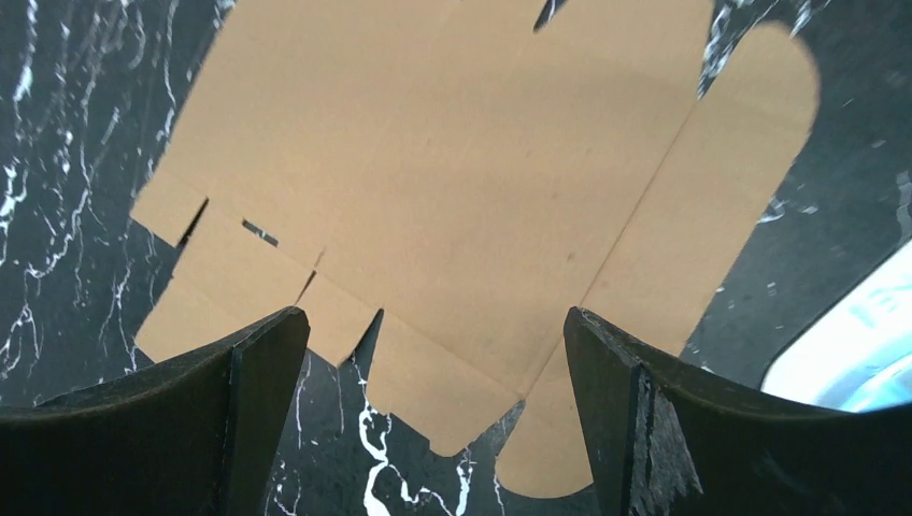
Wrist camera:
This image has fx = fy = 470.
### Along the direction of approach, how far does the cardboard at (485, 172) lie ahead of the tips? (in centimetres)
11.5 centimetres.

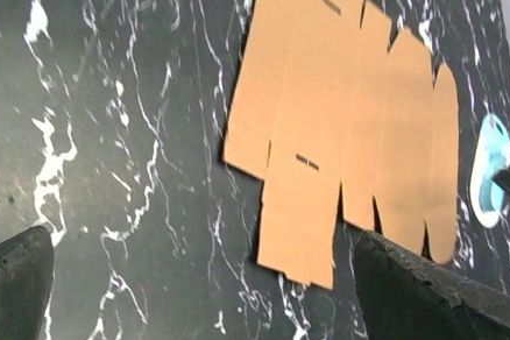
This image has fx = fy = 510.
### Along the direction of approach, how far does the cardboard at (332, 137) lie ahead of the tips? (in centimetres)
25.0 centimetres.

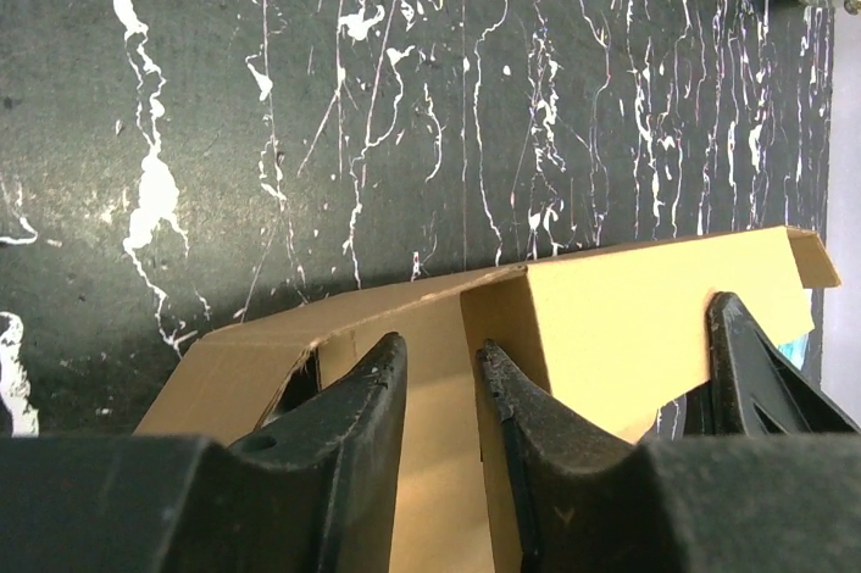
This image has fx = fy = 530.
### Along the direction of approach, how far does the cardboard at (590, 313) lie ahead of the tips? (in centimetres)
0.7 centimetres.

